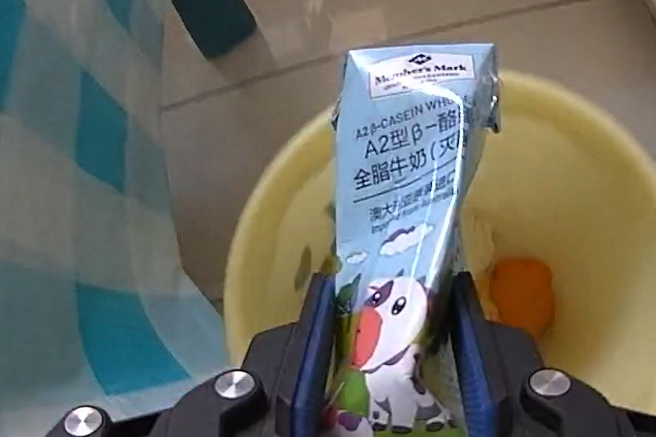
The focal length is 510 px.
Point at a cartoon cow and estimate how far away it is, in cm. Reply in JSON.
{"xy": [385, 352], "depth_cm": 9.3}
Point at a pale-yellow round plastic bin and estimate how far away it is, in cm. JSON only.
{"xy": [567, 188], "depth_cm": 26.6}
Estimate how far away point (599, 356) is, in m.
0.260
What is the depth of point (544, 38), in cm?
53.8
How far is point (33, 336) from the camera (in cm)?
14.8
